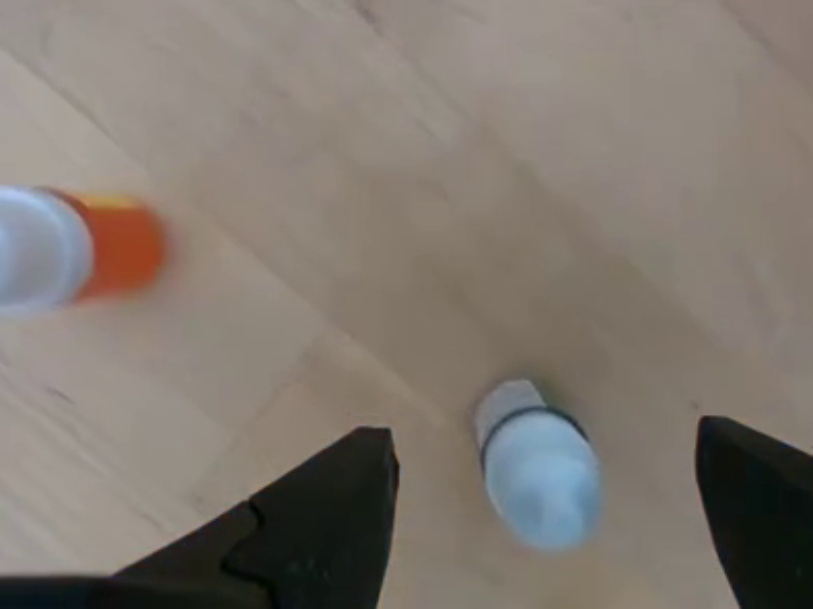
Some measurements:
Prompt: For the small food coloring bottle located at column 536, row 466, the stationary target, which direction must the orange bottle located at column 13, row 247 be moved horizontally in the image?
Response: right

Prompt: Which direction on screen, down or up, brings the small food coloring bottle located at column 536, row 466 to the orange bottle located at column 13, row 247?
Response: up

